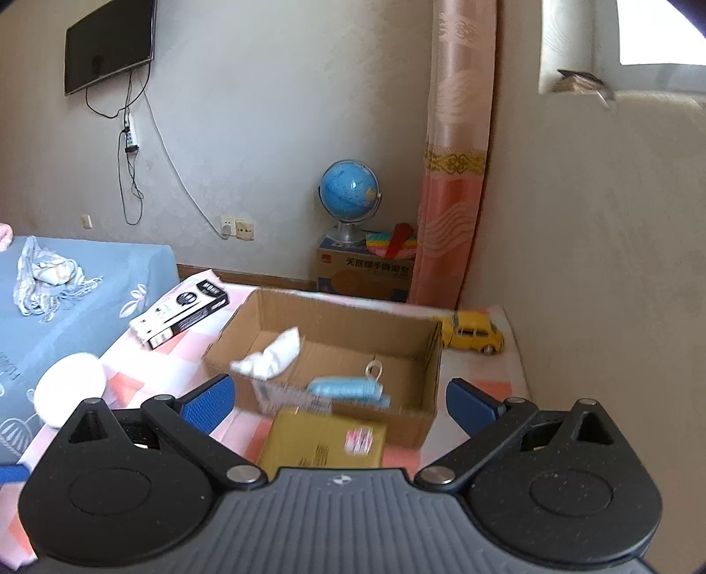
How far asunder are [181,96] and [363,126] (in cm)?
80.1

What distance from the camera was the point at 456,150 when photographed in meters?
0.680

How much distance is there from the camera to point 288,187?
124.0 centimetres

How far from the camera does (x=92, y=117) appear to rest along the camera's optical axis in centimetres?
114.6

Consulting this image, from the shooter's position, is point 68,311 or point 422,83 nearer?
point 68,311

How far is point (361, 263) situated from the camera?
42.52 inches

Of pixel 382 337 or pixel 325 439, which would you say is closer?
pixel 325 439

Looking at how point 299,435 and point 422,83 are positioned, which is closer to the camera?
point 299,435

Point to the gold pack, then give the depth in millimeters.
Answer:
(322, 441), 241 millimeters

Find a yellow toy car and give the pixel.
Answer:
[471,337]

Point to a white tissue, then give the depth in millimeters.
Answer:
[270,355], 329 millimeters

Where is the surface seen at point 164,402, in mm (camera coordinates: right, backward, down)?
(-54, -86, 30)

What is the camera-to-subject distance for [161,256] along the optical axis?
83.7 cm

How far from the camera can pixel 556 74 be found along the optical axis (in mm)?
336

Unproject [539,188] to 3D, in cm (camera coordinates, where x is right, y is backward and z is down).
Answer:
(28.8, -40.0, -16.8)

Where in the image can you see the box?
(424, 409)

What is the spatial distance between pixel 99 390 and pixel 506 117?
823 mm

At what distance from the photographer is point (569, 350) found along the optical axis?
281mm

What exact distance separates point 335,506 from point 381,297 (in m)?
1.091

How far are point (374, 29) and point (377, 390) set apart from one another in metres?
1.161

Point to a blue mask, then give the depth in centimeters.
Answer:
(349,389), 30.8 centimeters

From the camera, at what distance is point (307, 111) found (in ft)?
3.481
